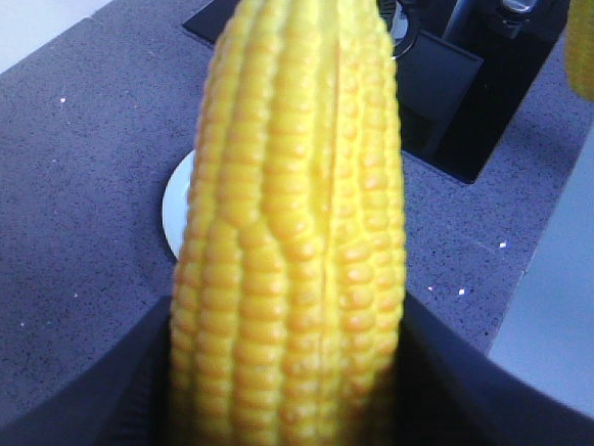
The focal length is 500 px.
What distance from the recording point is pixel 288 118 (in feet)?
0.28

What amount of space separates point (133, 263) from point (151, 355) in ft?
1.31

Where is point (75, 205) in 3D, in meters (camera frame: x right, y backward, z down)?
(-0.219, -0.492, -0.018)

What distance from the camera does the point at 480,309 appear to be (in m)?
0.48

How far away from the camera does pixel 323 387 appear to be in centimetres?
8.8

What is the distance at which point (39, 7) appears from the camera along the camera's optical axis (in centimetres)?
56.3

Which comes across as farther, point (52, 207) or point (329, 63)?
point (52, 207)

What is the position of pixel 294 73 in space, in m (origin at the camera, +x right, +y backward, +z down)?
(0.000, -0.086, -0.026)

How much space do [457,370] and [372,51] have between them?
58 mm

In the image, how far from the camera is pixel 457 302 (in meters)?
0.48

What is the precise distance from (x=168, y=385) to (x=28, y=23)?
606 millimetres

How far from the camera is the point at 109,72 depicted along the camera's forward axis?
58.5 cm

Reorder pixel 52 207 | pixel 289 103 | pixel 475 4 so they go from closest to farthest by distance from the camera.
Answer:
pixel 289 103, pixel 52 207, pixel 475 4

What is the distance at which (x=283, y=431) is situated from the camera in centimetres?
8.6

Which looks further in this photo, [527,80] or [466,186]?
[527,80]

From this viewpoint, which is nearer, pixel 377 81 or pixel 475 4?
pixel 377 81

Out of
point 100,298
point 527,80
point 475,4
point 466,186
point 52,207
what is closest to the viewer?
point 100,298

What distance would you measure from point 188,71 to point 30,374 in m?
0.37

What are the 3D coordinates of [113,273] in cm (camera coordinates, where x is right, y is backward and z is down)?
(-16.8, -46.1, 4.6)

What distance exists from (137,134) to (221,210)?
1.611 ft

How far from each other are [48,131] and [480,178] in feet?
1.54

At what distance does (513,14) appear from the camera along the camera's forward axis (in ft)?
2.25

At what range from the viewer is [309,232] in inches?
3.38
